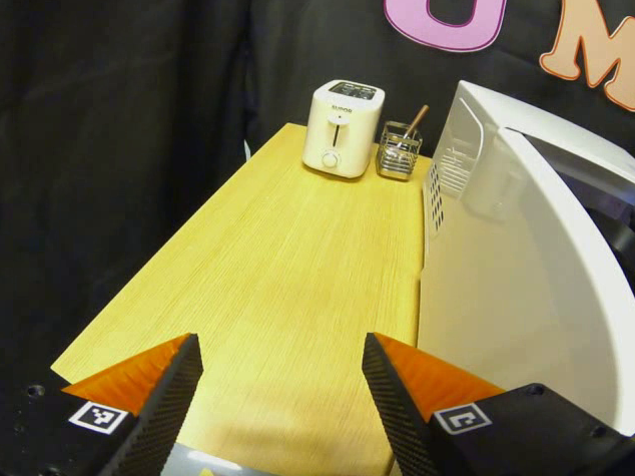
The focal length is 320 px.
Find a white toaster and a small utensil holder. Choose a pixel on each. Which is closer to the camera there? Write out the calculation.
White toaster: at (346, 111), depth ≈ 51.2 cm
Small utensil holder: at (399, 143), depth ≈ 59.5 cm
Compare the depths: 51.2 < 59.5
Closer to the camera: white toaster
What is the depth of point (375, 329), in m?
0.327
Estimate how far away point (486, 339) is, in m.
0.174
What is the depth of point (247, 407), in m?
0.237
